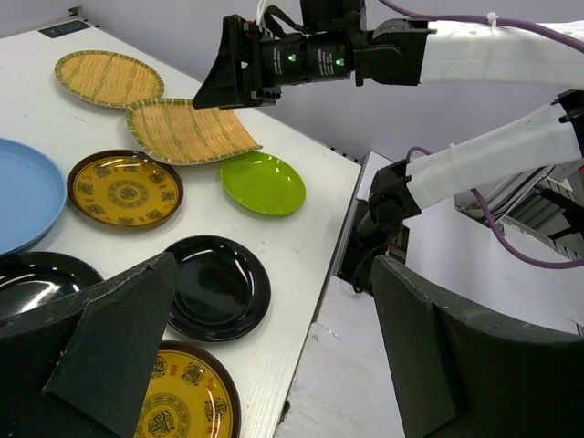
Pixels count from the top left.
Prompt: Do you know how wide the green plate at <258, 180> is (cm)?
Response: I'd say 15.0 centimetres.

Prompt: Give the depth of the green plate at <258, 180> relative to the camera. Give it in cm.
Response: Looks like 62.3 centimetres.

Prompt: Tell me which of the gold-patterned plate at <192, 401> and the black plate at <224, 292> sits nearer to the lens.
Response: The gold-patterned plate is the nearer one.

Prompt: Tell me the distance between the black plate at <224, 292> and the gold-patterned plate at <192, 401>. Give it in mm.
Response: I'd say 134 millimetres.

